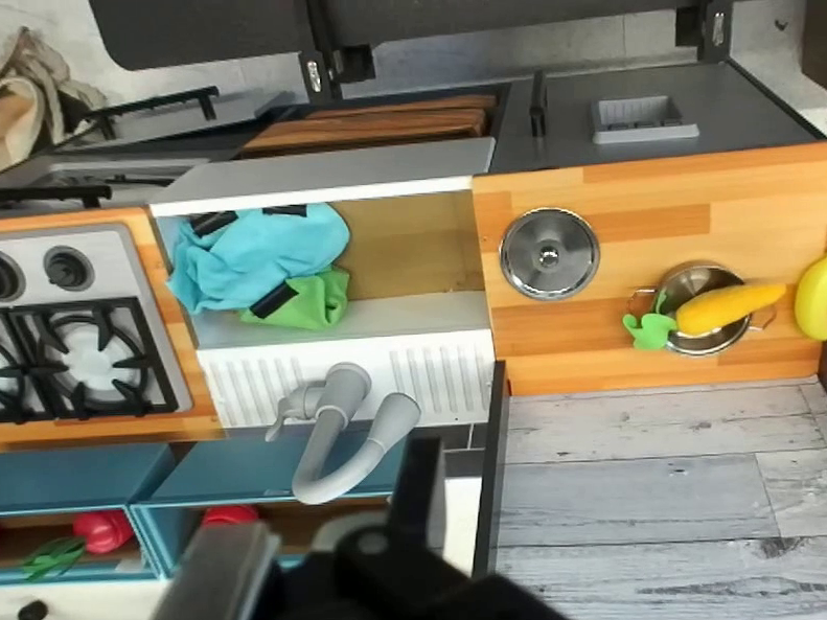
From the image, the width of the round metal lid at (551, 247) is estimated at 10 centimetres.
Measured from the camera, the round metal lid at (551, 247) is 75 centimetres away.
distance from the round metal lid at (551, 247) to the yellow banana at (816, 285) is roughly 26 centimetres
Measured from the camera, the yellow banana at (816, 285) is 75 centimetres away.
